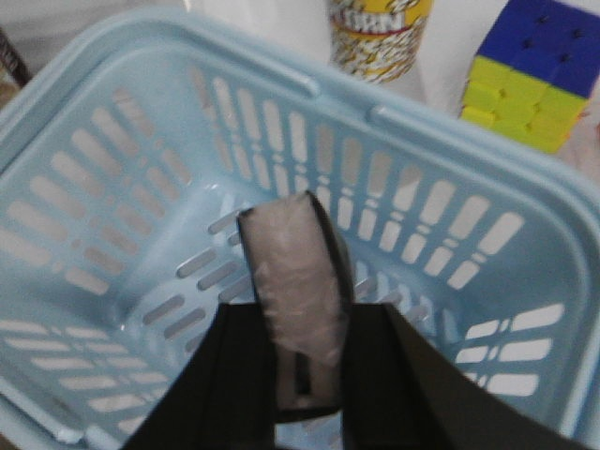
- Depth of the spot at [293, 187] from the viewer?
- It's roughly 36.3 cm from the lens.
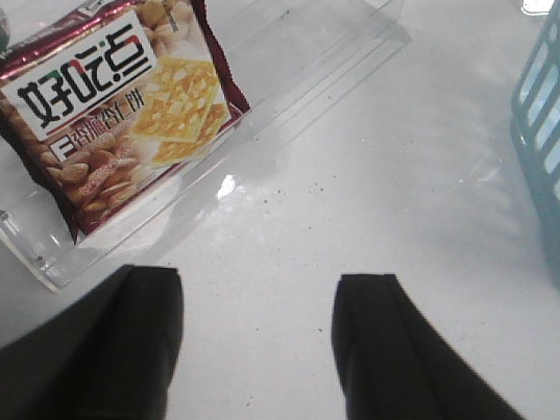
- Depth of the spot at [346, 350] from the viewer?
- It's roughly 10.2 cm from the lens.
